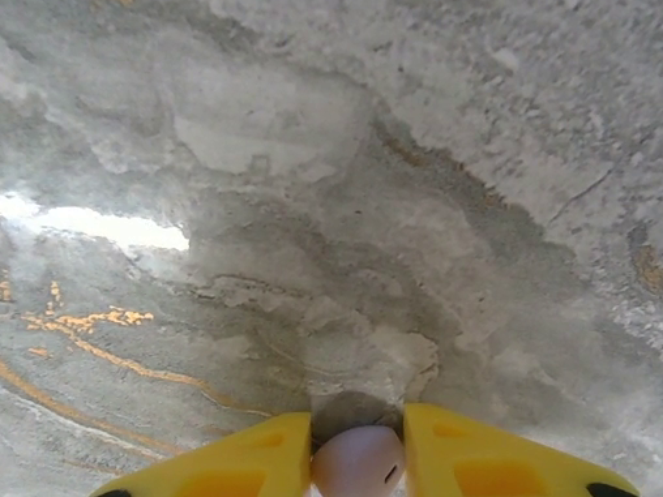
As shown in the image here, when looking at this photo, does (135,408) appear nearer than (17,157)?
No

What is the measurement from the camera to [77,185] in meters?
0.07

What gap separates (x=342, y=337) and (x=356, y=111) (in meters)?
0.04

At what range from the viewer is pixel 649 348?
0.08 metres

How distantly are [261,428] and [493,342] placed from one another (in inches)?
1.59

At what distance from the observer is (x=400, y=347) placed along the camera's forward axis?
0.08 m

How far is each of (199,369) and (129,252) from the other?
0.94 inches

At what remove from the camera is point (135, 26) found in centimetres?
5.9

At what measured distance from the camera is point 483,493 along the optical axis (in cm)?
7.2

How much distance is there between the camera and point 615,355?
3.32 inches

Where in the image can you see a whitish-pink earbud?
(355, 467)

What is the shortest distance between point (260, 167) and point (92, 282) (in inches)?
1.27

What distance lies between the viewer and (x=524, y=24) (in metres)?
0.06

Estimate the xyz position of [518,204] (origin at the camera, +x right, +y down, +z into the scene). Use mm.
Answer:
(26, -6, 70)

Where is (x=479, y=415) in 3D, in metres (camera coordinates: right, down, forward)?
(0.027, 0.030, 0.092)

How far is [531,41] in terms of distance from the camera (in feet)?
0.20
